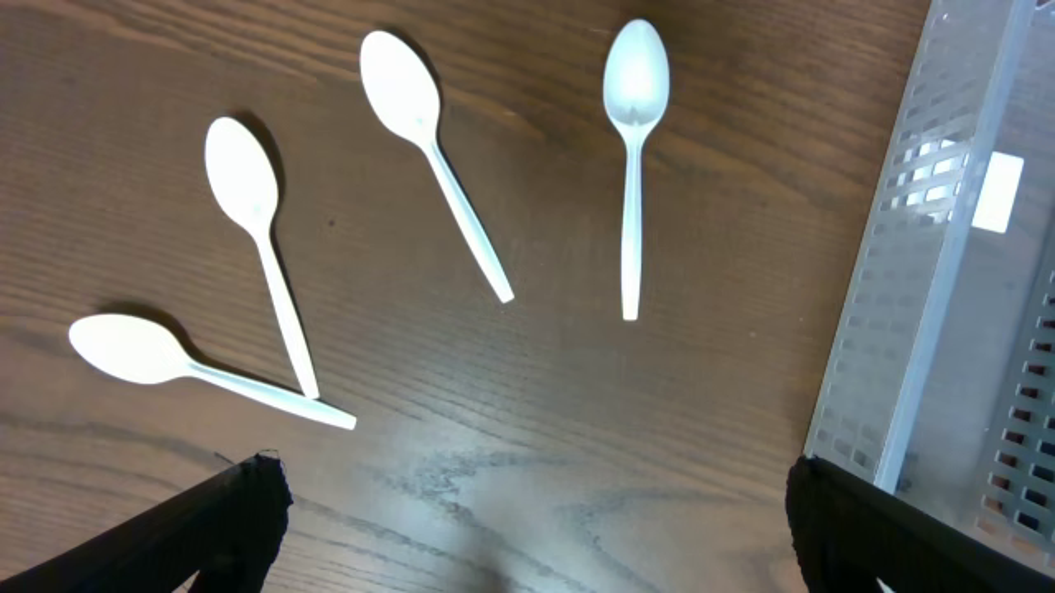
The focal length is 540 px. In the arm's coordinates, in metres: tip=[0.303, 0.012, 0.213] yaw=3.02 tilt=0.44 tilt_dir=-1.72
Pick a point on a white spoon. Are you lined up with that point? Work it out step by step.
White spoon: pixel (635, 68)
Spot straight below the gripper: (526, 349)
Gap right in the image ≈ 0.060 m
Gap up in the image ≈ 0.160 m
Image right, in the arm's axes = (cos(yaw), sin(yaw)) = (cos(3.02), sin(3.02)) = (-0.993, 0.121)
Image up, in the arm's axes = (-sin(yaw), cos(yaw)) = (-0.121, -0.993)
Move = gap right × image right + gap up × image up = 0.060 × (-0.993, 0.121) + 0.160 × (-0.121, -0.993) = (-0.079, -0.152) m
Goal = tip + move = (0.303, 0.012) + (-0.079, -0.152) = (0.224, -0.140) m
Distance to move = √((-0.079)² + (-0.152)²) = 0.171 m
Lined up (within 0.02 m)? 0.171 ≥ 0.02, so no
